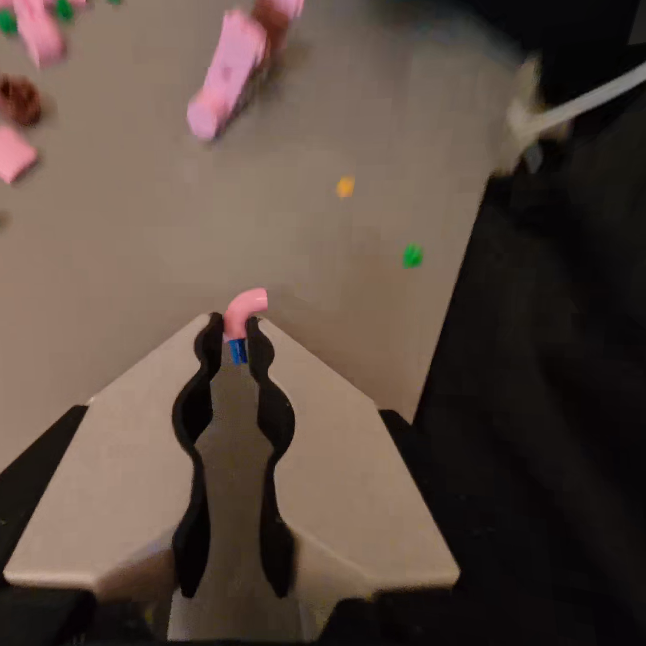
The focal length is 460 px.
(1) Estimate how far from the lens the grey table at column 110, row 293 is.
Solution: approx. 17.8 cm
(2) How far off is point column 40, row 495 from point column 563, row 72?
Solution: approx. 43.4 cm
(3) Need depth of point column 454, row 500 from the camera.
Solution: approx. 7.8 cm
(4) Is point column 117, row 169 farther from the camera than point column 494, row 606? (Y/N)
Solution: Y
